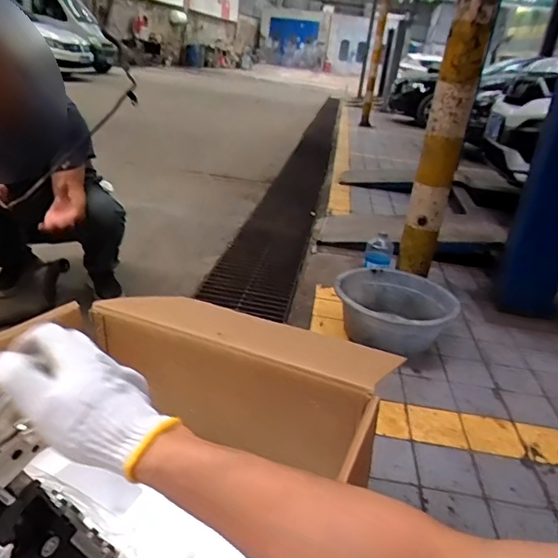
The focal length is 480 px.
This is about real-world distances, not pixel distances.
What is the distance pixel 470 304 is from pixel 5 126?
185.9 cm

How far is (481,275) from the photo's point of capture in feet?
7.797

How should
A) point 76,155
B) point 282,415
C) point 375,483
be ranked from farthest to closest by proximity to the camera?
point 76,155, point 375,483, point 282,415

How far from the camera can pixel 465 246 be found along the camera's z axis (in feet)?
7.895

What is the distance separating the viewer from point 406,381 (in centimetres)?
151.5

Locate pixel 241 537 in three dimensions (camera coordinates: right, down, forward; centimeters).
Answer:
(-2.8, 19.6, 36.5)

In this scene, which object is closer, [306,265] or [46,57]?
[46,57]

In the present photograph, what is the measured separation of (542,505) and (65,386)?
1.149 meters

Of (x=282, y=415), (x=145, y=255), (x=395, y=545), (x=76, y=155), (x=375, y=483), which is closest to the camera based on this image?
(x=395, y=545)

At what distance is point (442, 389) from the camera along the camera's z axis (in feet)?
4.909

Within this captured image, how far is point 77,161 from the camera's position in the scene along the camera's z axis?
1.484 metres

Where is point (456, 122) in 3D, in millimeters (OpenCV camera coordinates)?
(627, -553, 1703)

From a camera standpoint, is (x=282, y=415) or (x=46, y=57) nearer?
(x=282, y=415)

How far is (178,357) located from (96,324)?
193mm

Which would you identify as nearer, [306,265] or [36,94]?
[36,94]

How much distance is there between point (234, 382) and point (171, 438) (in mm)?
429

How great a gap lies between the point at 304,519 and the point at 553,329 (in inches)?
74.78

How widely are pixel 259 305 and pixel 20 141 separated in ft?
3.792

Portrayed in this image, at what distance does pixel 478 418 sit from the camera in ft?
4.539

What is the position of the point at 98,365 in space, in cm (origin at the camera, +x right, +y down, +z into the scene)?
(-15.1, 7.2, 40.3)

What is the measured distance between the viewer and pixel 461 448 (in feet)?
4.159

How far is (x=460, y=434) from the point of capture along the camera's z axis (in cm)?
131.1

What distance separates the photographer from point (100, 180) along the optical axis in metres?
1.772
